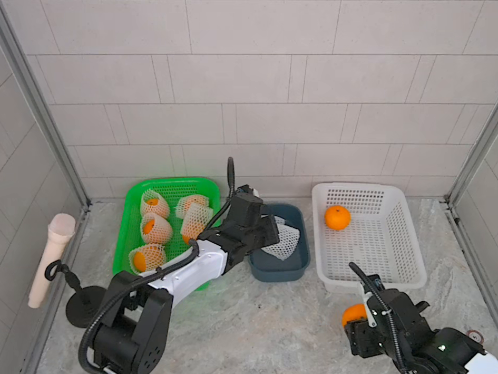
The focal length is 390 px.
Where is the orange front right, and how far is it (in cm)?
(337, 217), 112.2 cm
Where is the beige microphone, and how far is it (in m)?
(61, 226), 0.763 m
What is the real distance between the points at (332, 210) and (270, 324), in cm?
38.6
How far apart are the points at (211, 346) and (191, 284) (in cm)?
35.6
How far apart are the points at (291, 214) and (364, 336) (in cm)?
47.9
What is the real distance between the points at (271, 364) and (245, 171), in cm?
57.8
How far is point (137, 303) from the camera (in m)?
0.567
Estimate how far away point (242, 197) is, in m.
0.762
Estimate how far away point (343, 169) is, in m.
1.194
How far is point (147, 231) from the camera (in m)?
1.046
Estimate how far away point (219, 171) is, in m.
1.192
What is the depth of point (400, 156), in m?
1.157
